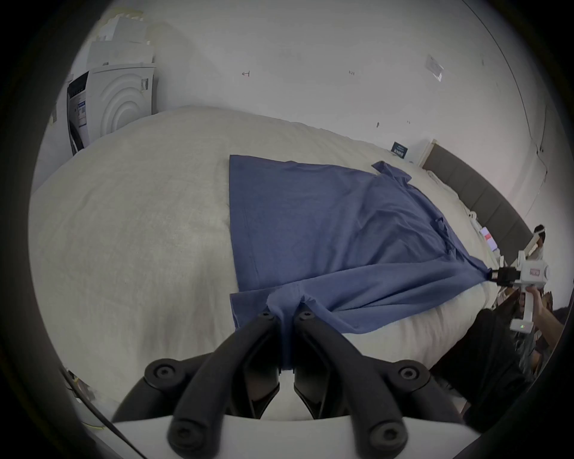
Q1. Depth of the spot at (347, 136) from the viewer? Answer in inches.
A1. 42.0

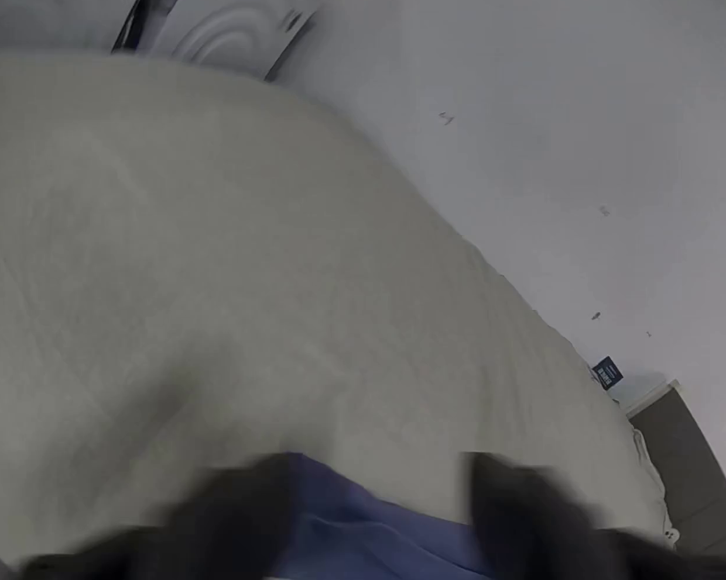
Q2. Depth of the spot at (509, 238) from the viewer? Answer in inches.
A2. 45.4

